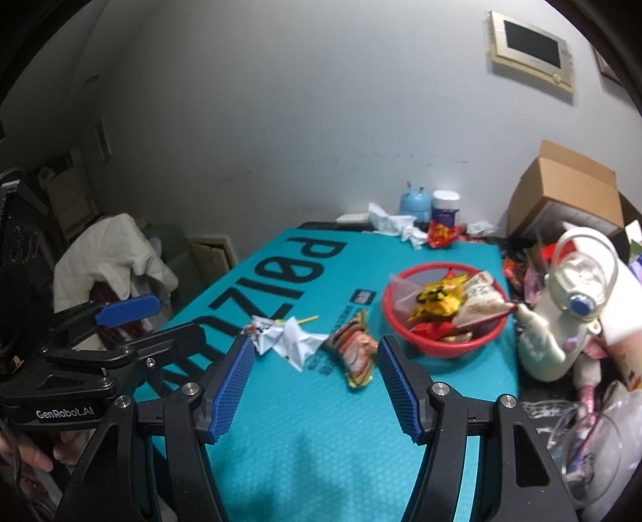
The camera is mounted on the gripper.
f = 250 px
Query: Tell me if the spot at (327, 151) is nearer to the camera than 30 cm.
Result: no
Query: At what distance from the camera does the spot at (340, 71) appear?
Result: That's 48.0 cm.
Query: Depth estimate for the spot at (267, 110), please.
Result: Around 63.7 cm.
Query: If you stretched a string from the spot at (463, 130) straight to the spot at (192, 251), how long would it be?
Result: Approximately 130.0 cm.
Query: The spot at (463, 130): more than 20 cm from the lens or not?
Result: yes
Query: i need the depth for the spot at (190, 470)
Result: 4.0 cm, roughly.
